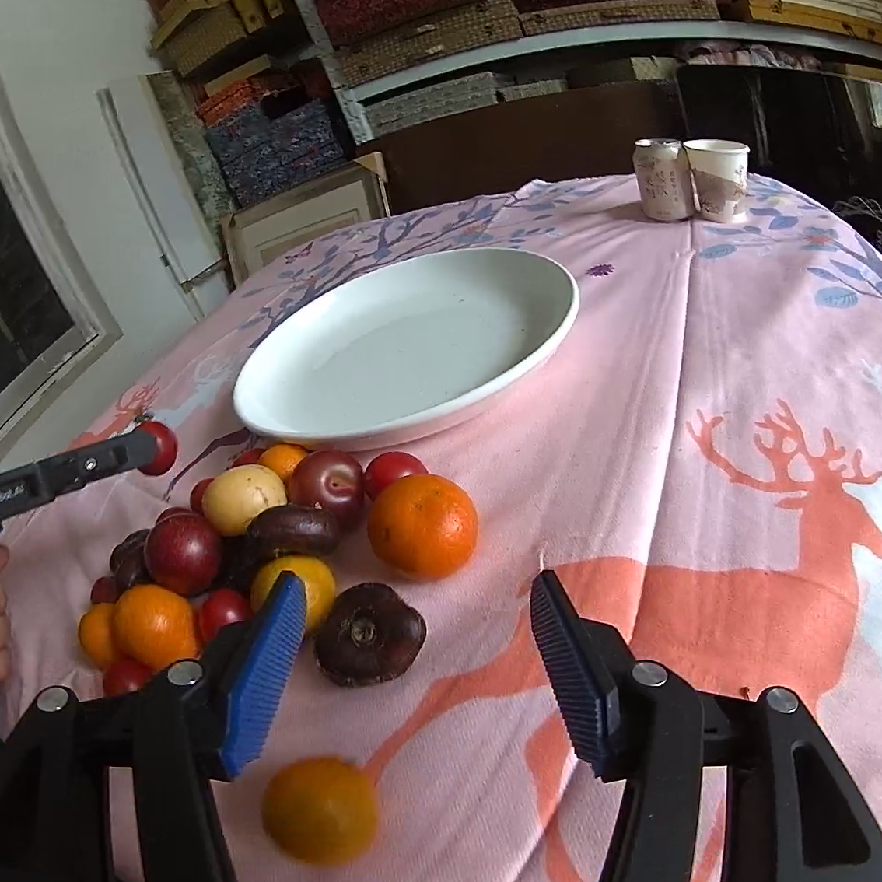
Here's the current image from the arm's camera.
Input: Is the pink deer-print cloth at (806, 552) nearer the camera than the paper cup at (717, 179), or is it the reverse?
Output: Should be the pink deer-print cloth.
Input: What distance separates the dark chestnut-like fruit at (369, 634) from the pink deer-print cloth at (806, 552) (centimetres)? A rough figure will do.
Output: I get 18 cm.
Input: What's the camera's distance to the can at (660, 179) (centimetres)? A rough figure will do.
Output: Somewhere near 40 cm.
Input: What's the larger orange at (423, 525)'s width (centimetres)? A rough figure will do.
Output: Around 4 cm across.
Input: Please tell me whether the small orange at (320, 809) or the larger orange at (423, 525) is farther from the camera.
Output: I think the larger orange.
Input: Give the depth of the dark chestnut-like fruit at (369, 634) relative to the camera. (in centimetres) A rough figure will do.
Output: That's 17 cm.
